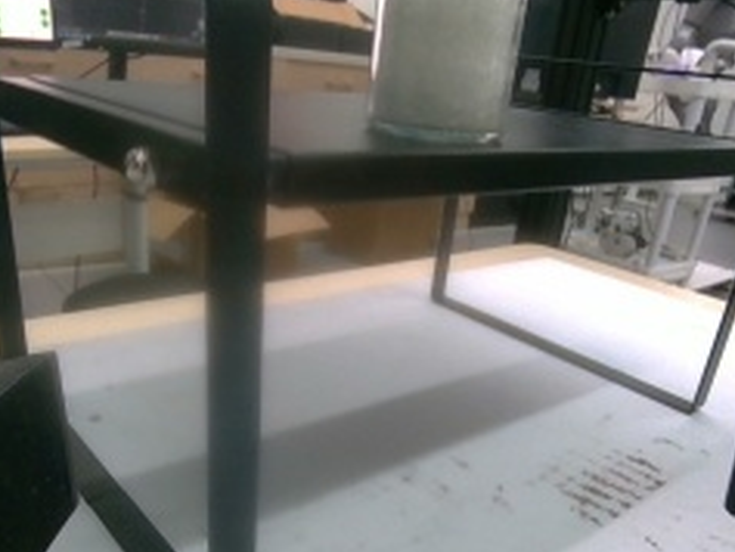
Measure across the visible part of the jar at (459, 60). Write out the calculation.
Physical span ≈ 4.4 cm
Edges: (373, 54), (512, 64)
Span in the image = √((512 − 373)² + (64 − 54)²) = 139 px
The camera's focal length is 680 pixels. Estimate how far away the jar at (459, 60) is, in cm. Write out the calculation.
Depth = focal length × physical span / span in the image = 680 × 4.4 / 139 = 21.5 cm
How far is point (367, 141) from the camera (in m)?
0.191
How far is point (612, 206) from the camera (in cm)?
336.9
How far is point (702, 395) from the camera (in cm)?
39.2
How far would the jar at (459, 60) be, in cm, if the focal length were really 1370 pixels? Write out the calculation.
Depth = focal length × physical span / span in the image = 1370 × 4.4 / 139 = 43.4 cm
